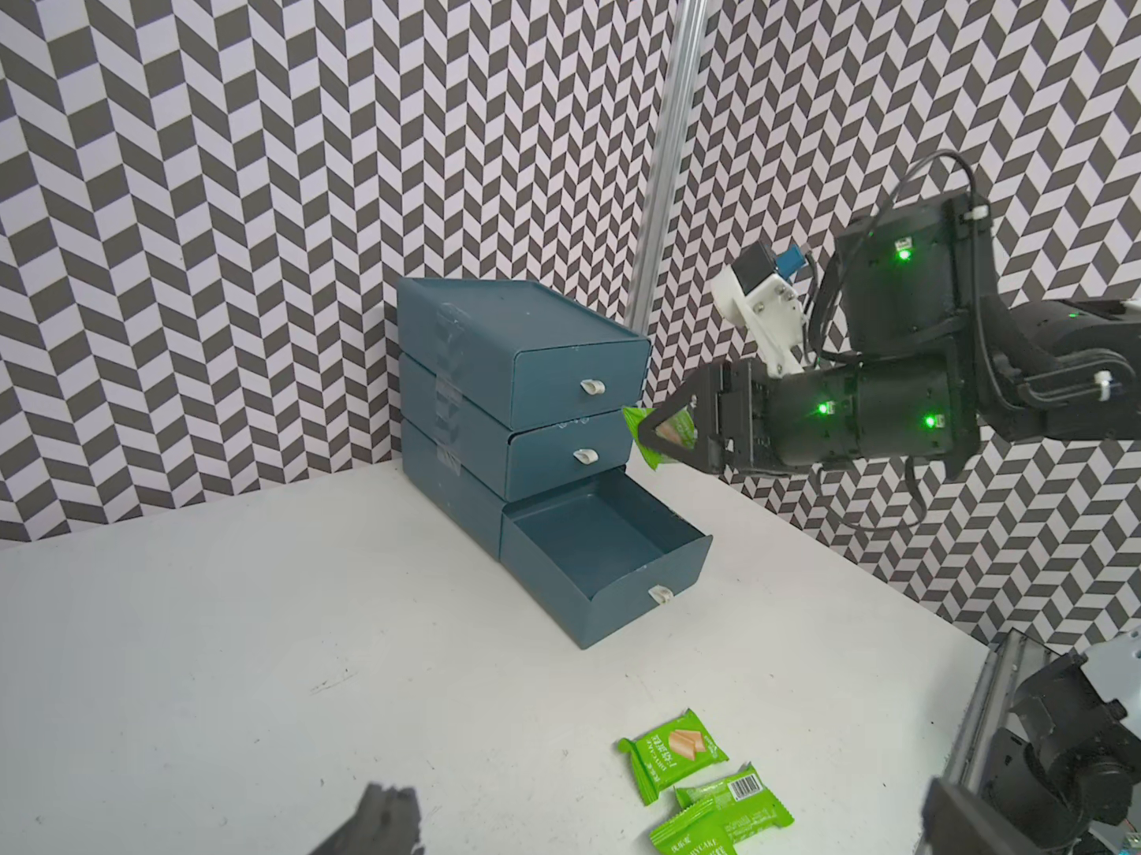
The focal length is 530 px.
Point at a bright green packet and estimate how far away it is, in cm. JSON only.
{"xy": [665, 762], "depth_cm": 42.4}
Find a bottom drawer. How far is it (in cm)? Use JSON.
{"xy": [596, 545], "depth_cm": 64.5}
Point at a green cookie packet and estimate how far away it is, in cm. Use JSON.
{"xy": [749, 808], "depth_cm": 41.2}
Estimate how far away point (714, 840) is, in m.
0.375
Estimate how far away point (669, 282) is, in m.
0.913
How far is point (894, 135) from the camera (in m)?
0.658
